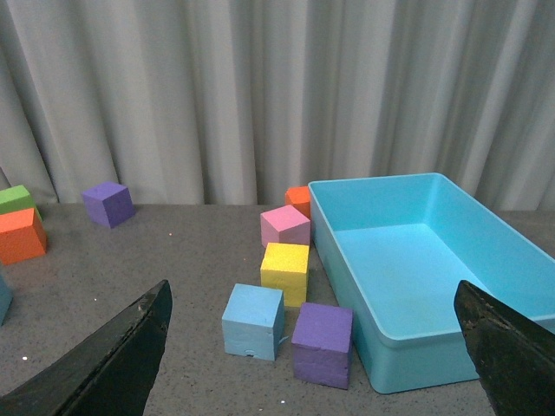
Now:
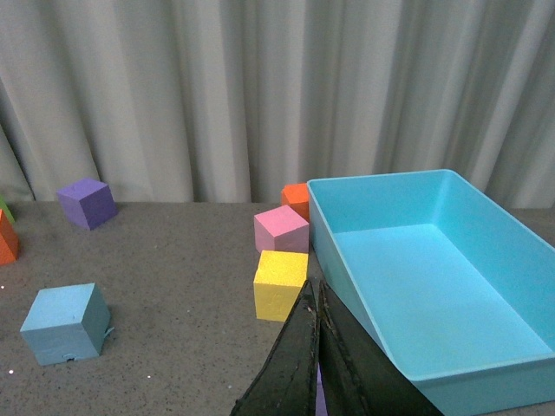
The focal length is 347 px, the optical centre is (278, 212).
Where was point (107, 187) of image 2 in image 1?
[126, 189]
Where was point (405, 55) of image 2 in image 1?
[397, 70]
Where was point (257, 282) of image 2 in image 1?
[263, 268]
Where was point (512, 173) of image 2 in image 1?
[499, 178]
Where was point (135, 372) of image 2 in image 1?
hidden
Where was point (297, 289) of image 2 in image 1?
[299, 274]
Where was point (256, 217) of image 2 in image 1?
[262, 214]
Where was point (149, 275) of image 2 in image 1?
[165, 266]
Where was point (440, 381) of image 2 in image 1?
[418, 343]
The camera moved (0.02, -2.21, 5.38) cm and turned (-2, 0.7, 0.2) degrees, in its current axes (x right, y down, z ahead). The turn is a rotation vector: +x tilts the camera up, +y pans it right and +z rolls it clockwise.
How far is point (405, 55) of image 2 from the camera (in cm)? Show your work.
Same point in image 1: (397, 70)
Lens distortion: small
Without the rotation = (397, 70) rotated by (2, -0.7, -0.2) degrees = (394, 56)
Shift in x = 394 - 405 = -11 px
Pixels from centre = 394 - 278 = 116 px
Depth = (focal length × move right - pixels from centre × move ahead) / shift = (347 × 0.02 - 116 × 5.38) / (-11) = (6.94 - 624.08) / (-11) = -617.14 / (-11) = 56.1 cm
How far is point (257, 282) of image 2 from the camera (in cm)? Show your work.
Same point in image 1: (263, 268)
Lens distortion: small
Without the rotation = (263, 268) rotated by (2, -0.7, -0.2) degrees = (259, 256)
Shift in y = 256 - 282 = -26 px
Pixels from centre = 256 - 212 = 44 px
Depth = (focal length × move down - pixels from centre × move ahead) / shift = (347 × (-2.21) - 44 × 5.38) / (-26) = (-766.87 - 236.72) / (-26) = -1003.59 / (-26) = 38.6 cm
